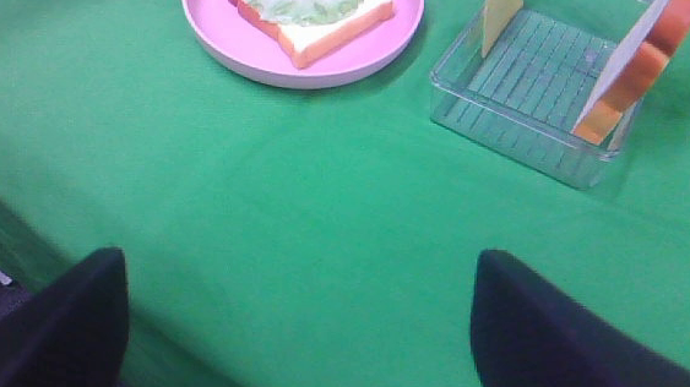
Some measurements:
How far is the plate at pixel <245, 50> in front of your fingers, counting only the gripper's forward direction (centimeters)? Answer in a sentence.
In the gripper's forward direction, the gap from the tips to the plate at pixel <245, 50> measures 39 centimeters.
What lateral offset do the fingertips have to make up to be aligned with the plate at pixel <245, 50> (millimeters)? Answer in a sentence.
Compared with the fingertips, the plate at pixel <245, 50> sits off to the side by 38 millimeters left.
